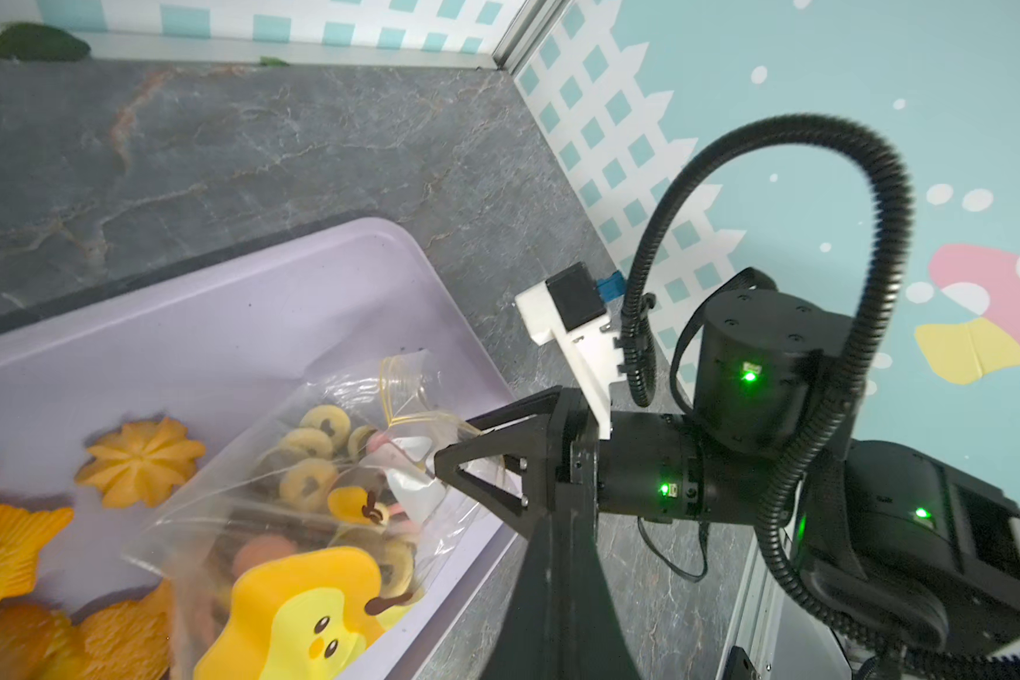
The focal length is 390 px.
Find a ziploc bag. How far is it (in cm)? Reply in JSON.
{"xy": [347, 447], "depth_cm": 25.6}
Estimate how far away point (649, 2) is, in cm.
45.5
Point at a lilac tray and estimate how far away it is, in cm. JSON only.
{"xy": [198, 349], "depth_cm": 23.5}
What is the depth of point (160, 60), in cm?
27.5
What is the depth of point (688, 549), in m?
0.47
